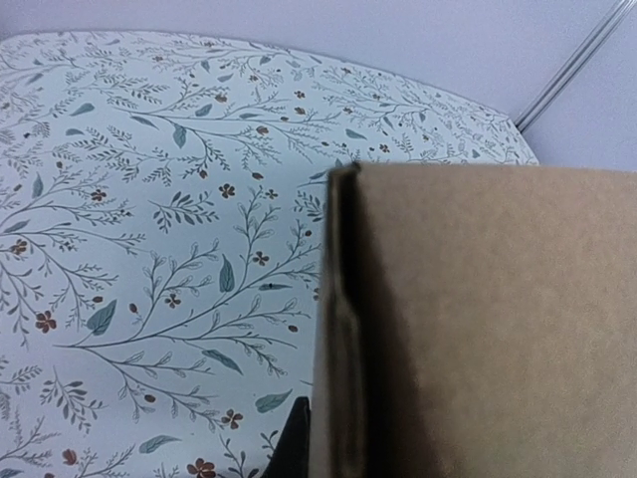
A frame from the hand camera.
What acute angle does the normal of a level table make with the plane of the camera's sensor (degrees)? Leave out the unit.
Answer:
52
